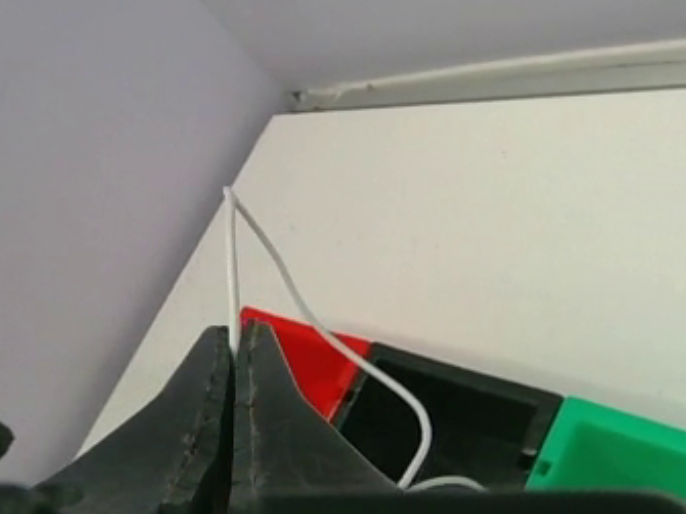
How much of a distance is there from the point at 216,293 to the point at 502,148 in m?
0.274

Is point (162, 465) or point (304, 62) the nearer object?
point (162, 465)

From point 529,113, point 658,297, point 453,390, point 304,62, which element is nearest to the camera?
point 453,390

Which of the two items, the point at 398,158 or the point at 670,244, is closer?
the point at 670,244

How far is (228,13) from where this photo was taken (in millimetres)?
762

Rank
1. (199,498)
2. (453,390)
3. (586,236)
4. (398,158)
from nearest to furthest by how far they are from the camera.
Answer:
(199,498), (453,390), (586,236), (398,158)

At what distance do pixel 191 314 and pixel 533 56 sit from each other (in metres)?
0.356

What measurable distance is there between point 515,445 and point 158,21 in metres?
0.507

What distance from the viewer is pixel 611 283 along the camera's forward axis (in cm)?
48.0

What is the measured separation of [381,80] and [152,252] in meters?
0.267

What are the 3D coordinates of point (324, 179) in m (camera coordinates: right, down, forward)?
(-0.017, -0.068, 0.709)

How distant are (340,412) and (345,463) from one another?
1.170ft

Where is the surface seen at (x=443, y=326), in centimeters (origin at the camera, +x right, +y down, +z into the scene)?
(6.4, 4.5, 53.5)

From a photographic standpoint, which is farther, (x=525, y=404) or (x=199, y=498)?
(x=525, y=404)

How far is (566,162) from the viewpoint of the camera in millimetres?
553

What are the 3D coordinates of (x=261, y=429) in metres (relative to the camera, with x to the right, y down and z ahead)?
(-0.010, 0.020, 0.094)

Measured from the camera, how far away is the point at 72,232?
69.5cm

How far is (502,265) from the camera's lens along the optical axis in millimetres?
536

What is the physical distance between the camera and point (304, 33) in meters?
0.738

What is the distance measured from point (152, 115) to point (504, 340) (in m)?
0.407

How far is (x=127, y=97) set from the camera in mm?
721

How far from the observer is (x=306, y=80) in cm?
81.4

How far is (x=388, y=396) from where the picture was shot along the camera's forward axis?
44.4 cm
